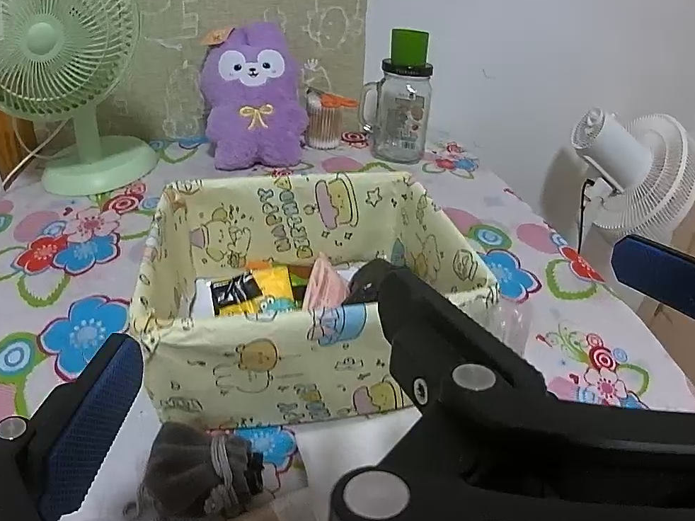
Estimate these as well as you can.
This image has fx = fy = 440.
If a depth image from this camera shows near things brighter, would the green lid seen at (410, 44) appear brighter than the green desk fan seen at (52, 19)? no
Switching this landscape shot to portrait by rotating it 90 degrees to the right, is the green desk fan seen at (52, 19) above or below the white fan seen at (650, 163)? above
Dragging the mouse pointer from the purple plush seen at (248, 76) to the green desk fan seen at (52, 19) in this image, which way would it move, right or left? left
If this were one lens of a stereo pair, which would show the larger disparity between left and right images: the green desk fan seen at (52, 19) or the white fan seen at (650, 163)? the green desk fan
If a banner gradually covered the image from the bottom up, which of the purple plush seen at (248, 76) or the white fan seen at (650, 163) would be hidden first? the white fan
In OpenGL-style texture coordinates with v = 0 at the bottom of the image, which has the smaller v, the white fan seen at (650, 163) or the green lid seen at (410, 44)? the white fan
